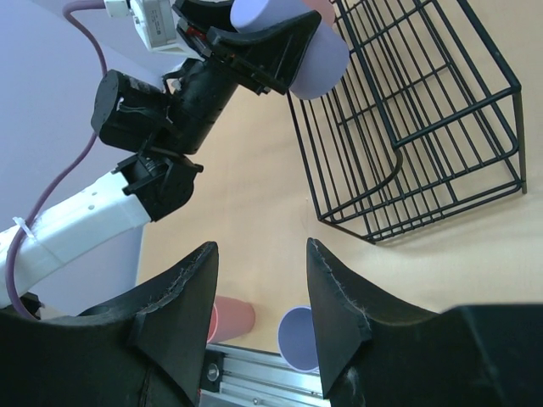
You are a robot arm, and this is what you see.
* **the spot at pixel (x=275, y=68) depth:** 0.337m.
* **Distance (the spot at pixel (x=220, y=219), the spot at pixel (x=275, y=68)):** 0.419m.
* **the spot at pixel (x=42, y=25) camera depth:** 0.780m.
* **depth of the spot at pixel (x=245, y=69):** 0.322m.
* **farther object (the spot at pixel (x=220, y=219) | the spot at pixel (x=495, y=283)):** The spot at pixel (x=220, y=219).
* **the spot at pixel (x=142, y=59) depth:** 0.946m.
